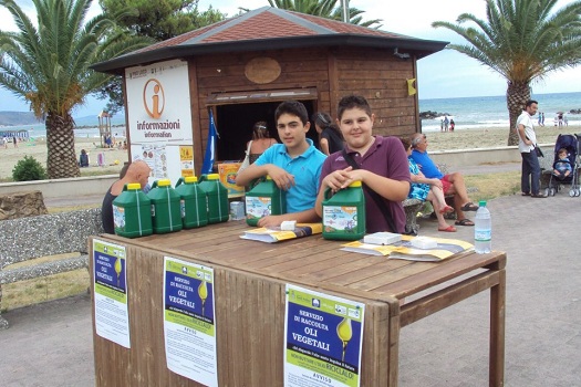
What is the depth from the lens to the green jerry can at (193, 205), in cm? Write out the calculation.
Edge pixels: (187, 176), (197, 227)
Real size across the view ≈ 33.1 cm
Size in pixels = √((197 - 187)² + (227 - 176)²) = 52 px
Focal length ≈ 600 px
Depth = focal length · real size / size in pixels = 600 · 33.1 / 52 = 381.9 cm
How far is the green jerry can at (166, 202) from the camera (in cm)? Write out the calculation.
Edge pixels: (161, 179), (170, 232)
Real size across the view ≈ 33.1 cm
Size in pixels = √((170 - 161)² + (232 - 179)²) = 54 px
Depth = focal length · real size / size in pixels = 600 · 33.1 / 54 = 367.8 cm
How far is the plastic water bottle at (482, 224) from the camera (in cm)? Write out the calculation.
Edge pixels: (482, 200), (482, 253)
Real size across the view ≈ 26.6 cm
Size in pixels = 253 - 200 = 53 px
Depth = focal length · real size / size in pixels = 600 · 26.6 / 53 = 301.1 cm
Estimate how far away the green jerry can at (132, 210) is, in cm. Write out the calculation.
Edge pixels: (132, 183), (132, 237)
Real size across the view ≈ 32.3 cm
Size in pixels = 237 - 183 = 54 px
Depth = focal length · real size / size in pixels = 600 · 32.3 / 54 = 358.9 cm
